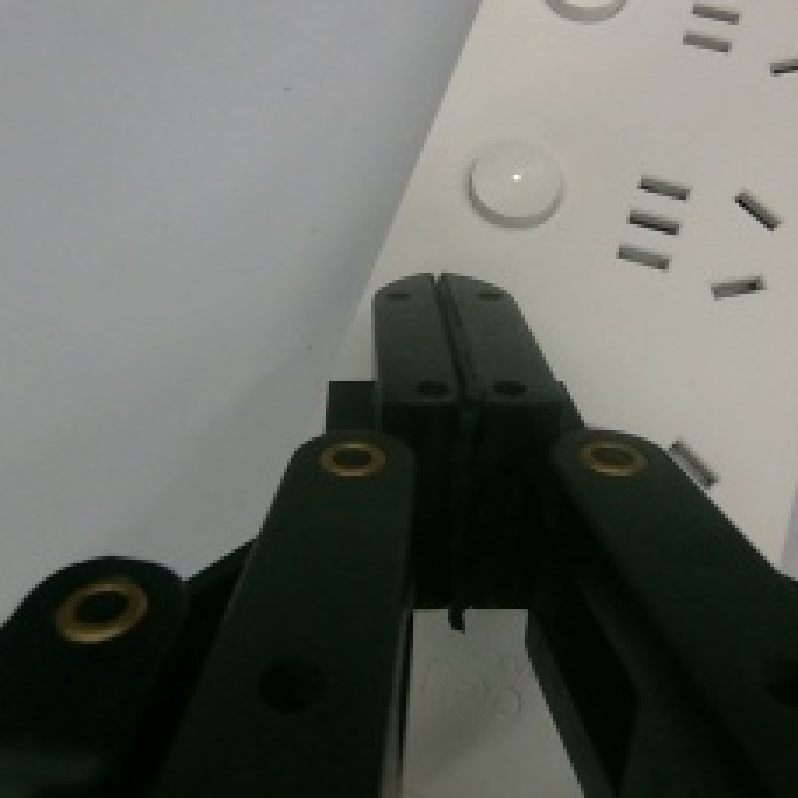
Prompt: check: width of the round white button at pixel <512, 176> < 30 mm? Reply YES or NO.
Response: YES

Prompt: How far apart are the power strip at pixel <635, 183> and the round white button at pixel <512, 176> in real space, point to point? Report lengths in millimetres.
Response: around 20 mm

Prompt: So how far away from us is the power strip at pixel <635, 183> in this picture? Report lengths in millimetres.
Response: around 124 mm

